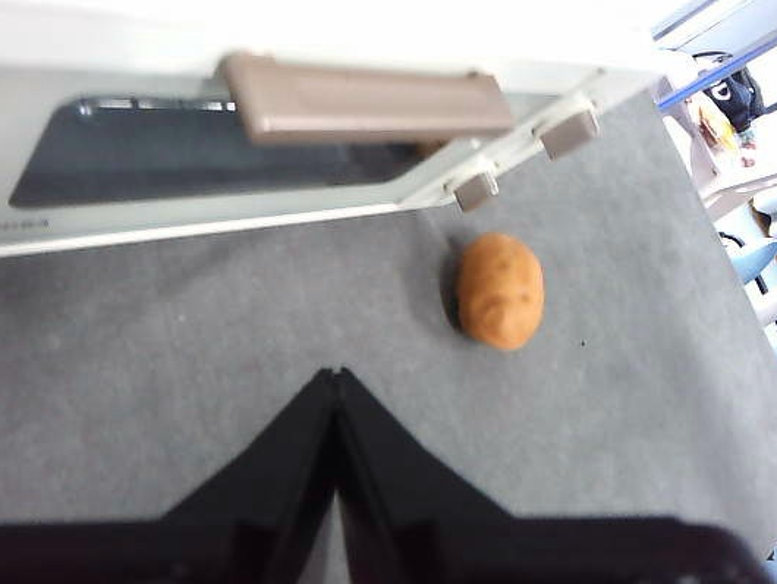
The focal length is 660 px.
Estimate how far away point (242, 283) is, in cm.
40.2
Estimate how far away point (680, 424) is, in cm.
62.4
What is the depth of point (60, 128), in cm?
21.7
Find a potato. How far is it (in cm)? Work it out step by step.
Position in the image: (502, 288)
Edge pixels: (499, 232), (499, 348)
Span in pixels = 348 - 232 = 116 px
Physical span ≈ 8.8 cm
Distance = focal length * physical span / span in pixels = 660 * 8.8 / 116 = 50.1 cm
